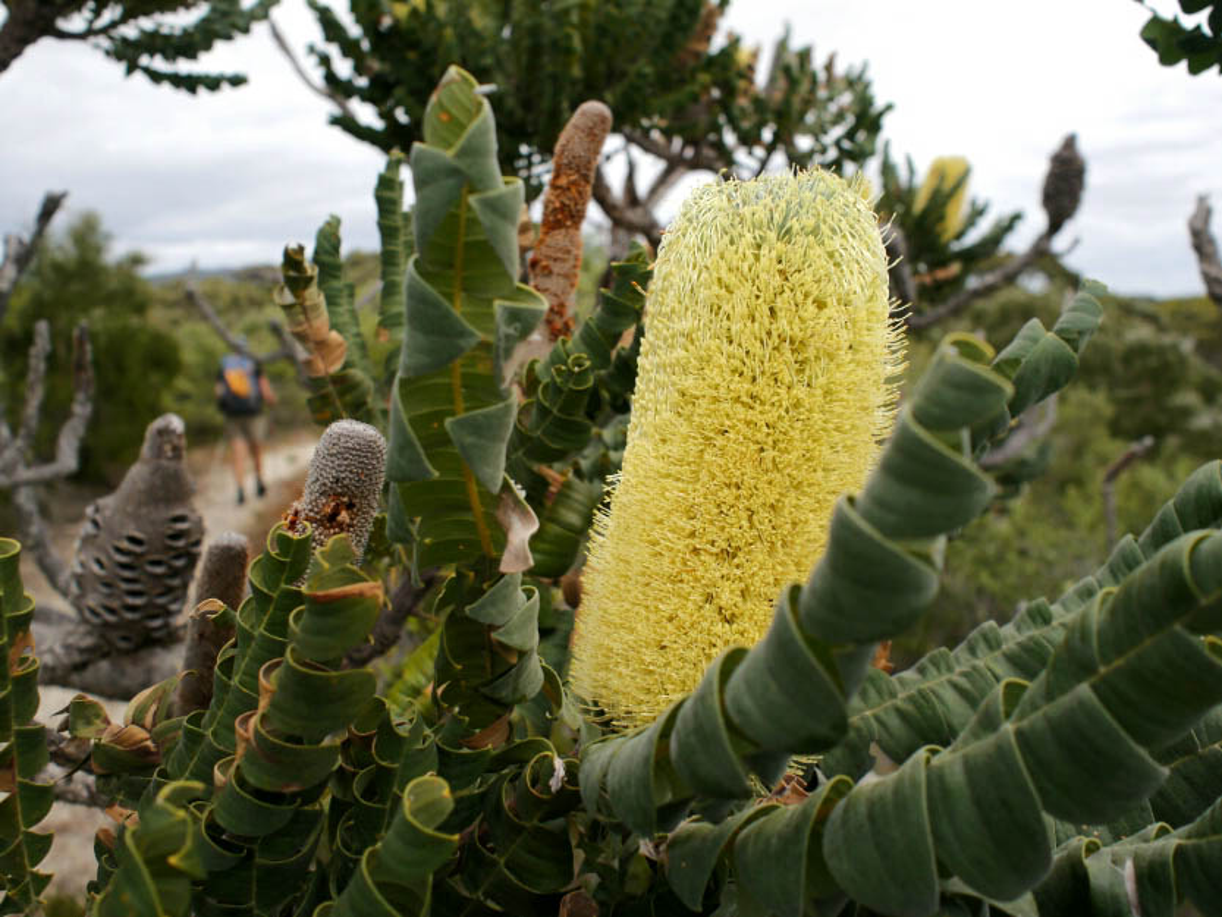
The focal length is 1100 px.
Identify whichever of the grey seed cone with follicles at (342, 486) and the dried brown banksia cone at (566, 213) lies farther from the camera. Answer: The dried brown banksia cone.
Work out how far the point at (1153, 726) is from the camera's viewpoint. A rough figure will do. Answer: Approximately 321 mm.
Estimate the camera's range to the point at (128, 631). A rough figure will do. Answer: Approximately 623 mm.
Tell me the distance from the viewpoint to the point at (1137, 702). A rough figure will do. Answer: Approximately 322 mm.
